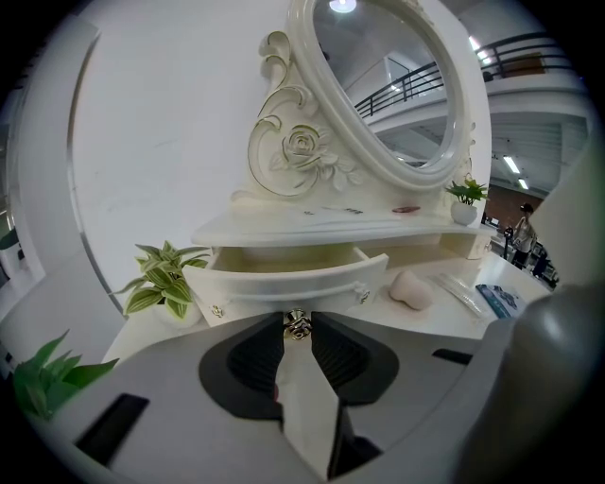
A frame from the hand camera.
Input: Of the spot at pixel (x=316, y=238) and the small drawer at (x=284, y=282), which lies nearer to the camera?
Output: The small drawer at (x=284, y=282)
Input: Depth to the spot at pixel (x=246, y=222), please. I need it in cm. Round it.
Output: About 15 cm
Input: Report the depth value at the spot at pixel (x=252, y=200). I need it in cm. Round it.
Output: About 22 cm
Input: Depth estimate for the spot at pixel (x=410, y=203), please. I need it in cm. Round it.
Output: About 27 cm
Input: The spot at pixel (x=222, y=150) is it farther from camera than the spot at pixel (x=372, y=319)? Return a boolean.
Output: True
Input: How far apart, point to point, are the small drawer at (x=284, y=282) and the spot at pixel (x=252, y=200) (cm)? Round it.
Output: About 17 cm
